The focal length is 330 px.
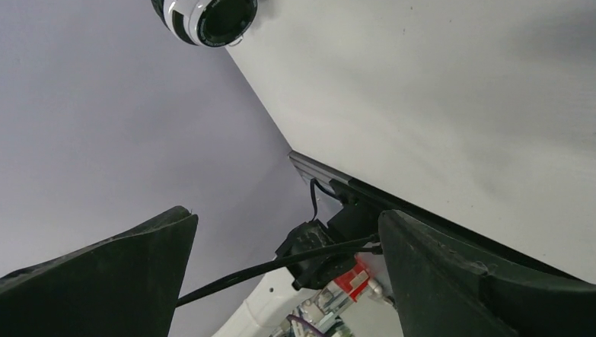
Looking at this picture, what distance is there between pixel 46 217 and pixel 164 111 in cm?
28.4

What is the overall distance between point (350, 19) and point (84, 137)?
0.540 metres

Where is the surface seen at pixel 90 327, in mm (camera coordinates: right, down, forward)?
(-46, 35, 71)

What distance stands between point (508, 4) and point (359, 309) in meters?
3.012

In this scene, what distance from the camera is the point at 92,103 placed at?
571mm

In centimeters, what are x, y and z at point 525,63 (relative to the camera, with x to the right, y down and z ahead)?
(10.7, -5.0, 15.5)

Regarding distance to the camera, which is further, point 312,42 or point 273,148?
point 273,148

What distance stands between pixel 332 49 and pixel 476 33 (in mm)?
143

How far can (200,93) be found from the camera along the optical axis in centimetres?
64.1

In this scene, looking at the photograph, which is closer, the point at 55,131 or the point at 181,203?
the point at 55,131

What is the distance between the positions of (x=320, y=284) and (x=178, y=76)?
45.4 centimetres

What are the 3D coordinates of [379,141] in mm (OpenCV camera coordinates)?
(83, -28, 336)

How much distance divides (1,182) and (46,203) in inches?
2.84

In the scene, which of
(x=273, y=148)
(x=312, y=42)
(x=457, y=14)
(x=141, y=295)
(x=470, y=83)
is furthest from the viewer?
(x=273, y=148)

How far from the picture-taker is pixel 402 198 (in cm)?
39.3

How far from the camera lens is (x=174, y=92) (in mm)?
621

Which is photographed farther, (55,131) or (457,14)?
(55,131)

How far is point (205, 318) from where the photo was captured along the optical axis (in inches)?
28.67

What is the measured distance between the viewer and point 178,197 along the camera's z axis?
0.667 meters

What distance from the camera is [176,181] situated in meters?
0.659

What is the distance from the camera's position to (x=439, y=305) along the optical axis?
3.56 inches

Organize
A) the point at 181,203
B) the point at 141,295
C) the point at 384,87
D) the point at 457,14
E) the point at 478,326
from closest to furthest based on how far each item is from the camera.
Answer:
the point at 478,326, the point at 141,295, the point at 457,14, the point at 384,87, the point at 181,203

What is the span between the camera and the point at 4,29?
1.647ft
